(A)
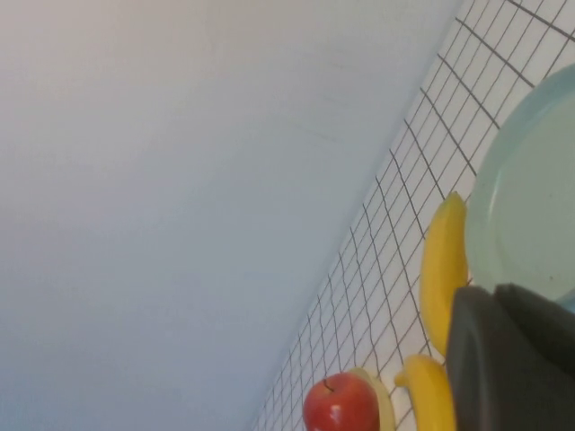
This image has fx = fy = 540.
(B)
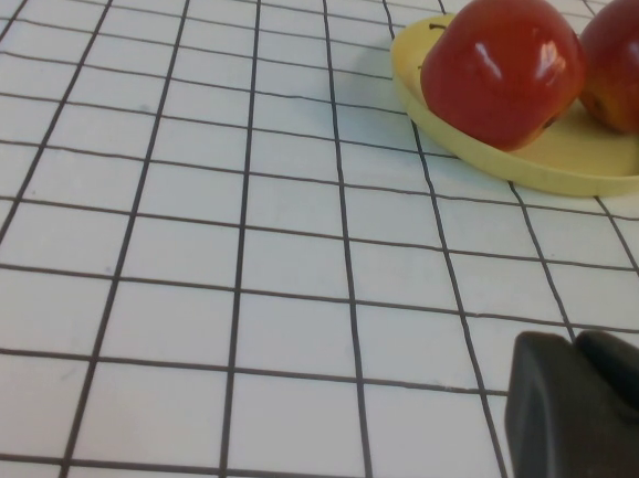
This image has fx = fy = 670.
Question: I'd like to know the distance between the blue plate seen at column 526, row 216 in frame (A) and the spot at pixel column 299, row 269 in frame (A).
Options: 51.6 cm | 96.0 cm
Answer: 51.6 cm

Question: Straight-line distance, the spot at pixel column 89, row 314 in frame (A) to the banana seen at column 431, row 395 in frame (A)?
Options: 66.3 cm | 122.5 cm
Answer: 66.3 cm

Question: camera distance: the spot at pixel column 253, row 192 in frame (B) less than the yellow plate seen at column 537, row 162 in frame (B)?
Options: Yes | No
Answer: Yes

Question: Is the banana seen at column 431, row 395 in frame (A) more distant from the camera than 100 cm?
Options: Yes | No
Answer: No

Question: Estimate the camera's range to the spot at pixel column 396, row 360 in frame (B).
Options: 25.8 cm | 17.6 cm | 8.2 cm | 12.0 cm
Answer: 25.8 cm

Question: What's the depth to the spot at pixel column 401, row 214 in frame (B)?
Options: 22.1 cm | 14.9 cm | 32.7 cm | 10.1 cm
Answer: 32.7 cm

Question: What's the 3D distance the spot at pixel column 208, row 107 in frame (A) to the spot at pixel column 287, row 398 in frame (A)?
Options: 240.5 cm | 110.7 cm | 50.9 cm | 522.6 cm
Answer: 50.9 cm

